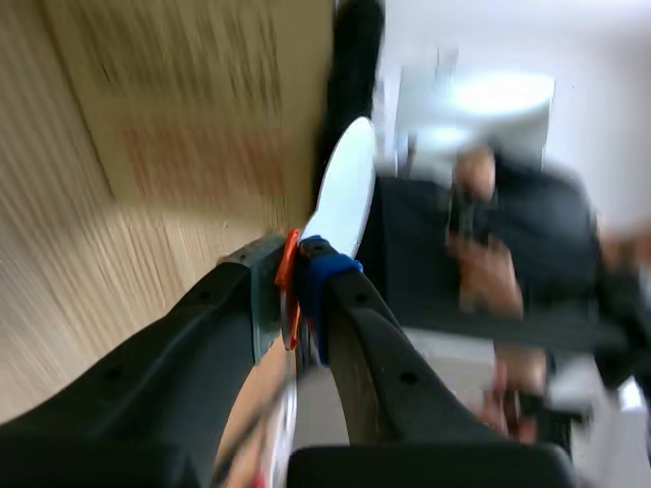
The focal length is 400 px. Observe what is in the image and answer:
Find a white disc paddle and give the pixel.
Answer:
[345,187]

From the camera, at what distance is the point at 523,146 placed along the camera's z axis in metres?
2.657

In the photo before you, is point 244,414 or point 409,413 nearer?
point 409,413

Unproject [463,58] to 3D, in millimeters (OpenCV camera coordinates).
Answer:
(817, -1137, 2449)

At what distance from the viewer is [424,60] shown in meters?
2.487

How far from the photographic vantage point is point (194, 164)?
0.153 metres

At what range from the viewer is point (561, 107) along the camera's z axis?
239.4cm

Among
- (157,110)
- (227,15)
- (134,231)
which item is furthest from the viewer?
(134,231)

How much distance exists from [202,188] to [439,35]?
106.93 inches

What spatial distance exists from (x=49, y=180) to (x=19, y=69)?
0.125ft

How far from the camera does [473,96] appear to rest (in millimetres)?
2591

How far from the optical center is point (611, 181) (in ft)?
7.830

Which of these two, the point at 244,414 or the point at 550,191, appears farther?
the point at 550,191

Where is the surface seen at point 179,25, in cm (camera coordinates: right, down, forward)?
(-4.7, -6.7, 12.2)

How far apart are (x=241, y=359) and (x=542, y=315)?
2.850ft

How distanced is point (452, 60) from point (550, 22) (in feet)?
1.813

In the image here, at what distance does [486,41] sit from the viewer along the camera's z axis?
7.934 feet

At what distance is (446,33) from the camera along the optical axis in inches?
94.57
